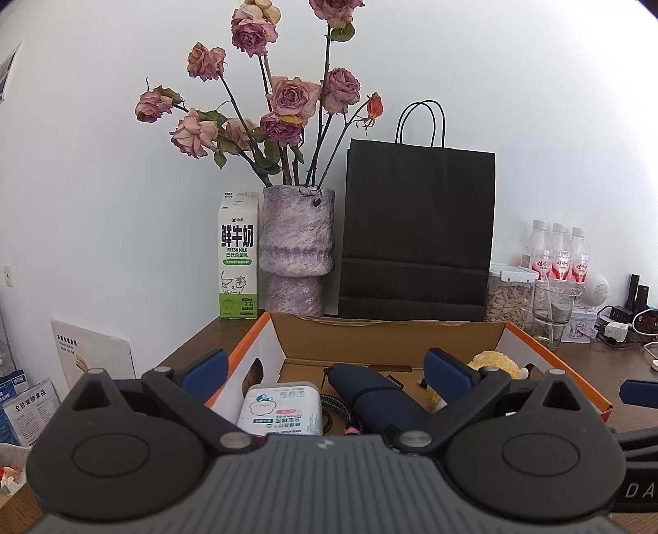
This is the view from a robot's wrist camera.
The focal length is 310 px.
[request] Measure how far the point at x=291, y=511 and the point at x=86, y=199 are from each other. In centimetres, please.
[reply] 94
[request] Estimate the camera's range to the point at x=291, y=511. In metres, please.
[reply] 0.04
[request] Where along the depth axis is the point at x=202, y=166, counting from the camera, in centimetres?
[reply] 60
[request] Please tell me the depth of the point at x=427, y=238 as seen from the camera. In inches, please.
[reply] 19
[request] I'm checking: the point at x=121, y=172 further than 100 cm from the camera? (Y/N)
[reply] N
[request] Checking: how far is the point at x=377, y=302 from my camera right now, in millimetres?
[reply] 497
